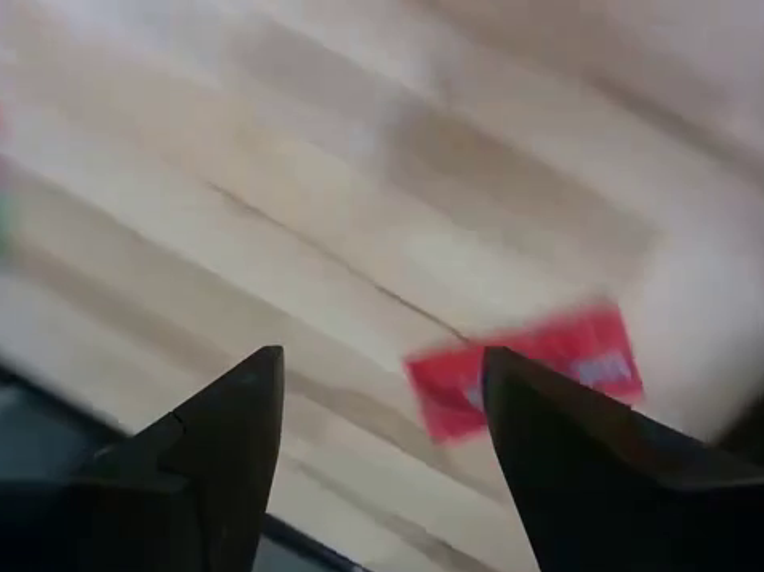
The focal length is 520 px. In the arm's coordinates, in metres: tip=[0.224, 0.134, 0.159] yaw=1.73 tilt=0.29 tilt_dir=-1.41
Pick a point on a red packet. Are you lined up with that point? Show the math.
Red packet: pixel (579, 342)
Where the gripper would land: (463, 209)
Gap right in the picture ~ 0.065 m
Gap up in the picture ~ -0.066 m
Picture right, in the arm's axes = (cos(yaw), sin(yaw)) = (cos(1.73), sin(1.73)) = (-0.159, 0.987)
Picture up, in the arm's axes = (-sin(yaw), cos(yaw)) = (-0.987, -0.159)
Move = gap right * picture right + gap up * picture up = 0.065 * (-0.159, 0.987) + (-0.066) * (-0.987, -0.159) = (0.055, 0.075) m
New position = tip + move = (0.224, 0.134) + (0.055, 0.075) = (0.279, 0.209) m
Distance to move = sqrt(0.055**2 + 0.075**2) = 0.093 m
Lined up (within 0.02 m)? 0.093 >= 0.02, so no
